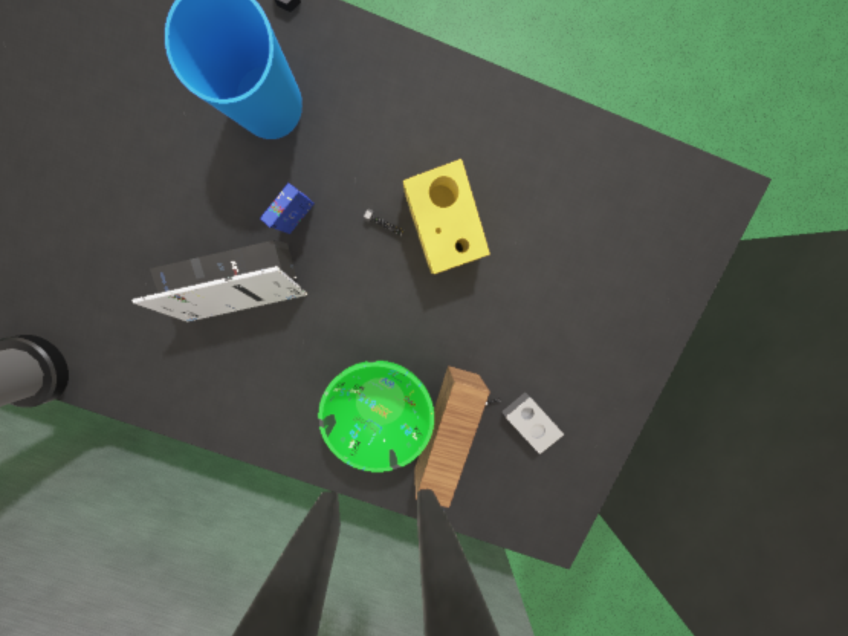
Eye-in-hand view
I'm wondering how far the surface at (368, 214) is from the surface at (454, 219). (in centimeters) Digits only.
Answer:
10.1
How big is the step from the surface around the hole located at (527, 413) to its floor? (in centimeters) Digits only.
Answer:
1.1
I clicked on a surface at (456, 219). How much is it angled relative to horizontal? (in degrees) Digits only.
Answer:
0
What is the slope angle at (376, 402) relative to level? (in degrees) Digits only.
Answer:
0
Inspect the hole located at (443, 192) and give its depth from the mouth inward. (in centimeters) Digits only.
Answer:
4.2
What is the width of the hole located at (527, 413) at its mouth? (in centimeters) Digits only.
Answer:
1.7
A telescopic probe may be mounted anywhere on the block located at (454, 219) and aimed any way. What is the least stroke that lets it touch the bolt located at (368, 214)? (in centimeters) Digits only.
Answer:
1.5
